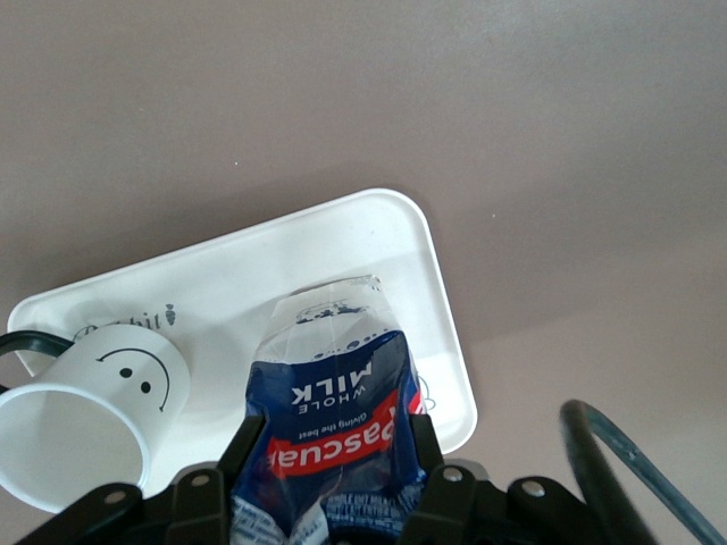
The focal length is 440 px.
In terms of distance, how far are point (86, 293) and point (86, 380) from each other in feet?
0.28

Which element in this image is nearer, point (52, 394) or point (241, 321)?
point (52, 394)

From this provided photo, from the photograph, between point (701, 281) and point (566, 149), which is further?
point (701, 281)

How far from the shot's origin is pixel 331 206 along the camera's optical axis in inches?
11.38

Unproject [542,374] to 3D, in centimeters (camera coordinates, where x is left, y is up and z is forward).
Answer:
(-13.8, -7.8, 34.3)

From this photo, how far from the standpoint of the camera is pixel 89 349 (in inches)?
10.91

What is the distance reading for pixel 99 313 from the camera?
31.1cm

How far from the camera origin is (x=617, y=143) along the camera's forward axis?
0.28 meters

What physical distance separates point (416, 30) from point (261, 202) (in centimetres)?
14.3

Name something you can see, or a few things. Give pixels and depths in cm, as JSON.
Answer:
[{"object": "milk", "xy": [335, 426], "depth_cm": 13.4}]

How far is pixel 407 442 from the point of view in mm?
126

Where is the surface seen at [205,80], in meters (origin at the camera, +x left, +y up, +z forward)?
(0.098, 0.119, 0.267)

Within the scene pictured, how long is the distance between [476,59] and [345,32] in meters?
0.08

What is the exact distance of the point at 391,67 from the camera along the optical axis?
0.873ft

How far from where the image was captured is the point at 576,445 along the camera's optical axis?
106 millimetres

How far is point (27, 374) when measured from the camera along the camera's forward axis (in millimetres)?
322

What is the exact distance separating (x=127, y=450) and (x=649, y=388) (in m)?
0.38
